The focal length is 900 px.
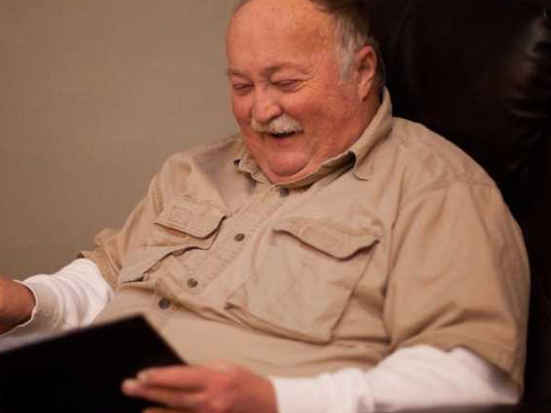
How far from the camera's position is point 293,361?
1.31m

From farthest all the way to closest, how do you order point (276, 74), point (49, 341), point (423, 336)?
1. point (276, 74)
2. point (423, 336)
3. point (49, 341)

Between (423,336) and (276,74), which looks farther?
(276,74)

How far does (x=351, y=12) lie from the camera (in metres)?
1.58

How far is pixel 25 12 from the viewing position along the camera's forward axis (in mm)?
2440

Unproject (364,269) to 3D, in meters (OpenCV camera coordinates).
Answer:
(0.13, 0.09, 1.37)

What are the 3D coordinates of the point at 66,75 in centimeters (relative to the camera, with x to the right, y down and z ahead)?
(-58, -36, 246)

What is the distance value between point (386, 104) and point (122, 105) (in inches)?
43.0

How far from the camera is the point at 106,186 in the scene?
250cm

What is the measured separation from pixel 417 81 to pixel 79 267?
0.75 metres

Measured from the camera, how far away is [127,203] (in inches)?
99.1

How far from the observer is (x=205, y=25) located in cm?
246

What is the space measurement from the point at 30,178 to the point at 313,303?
54.0 inches

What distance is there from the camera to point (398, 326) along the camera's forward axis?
4.20 ft

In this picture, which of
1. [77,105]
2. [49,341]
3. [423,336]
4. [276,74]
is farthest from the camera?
[77,105]

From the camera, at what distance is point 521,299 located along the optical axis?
51.1 inches

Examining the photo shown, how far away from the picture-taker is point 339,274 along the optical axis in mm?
1369

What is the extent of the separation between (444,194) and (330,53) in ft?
1.08

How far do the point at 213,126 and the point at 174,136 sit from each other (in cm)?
11

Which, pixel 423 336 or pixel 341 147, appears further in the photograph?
pixel 341 147

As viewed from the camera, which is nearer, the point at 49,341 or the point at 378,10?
the point at 49,341

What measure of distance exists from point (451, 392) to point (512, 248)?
0.27 meters

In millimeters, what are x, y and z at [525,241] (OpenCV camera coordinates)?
(398, 55, 1466)
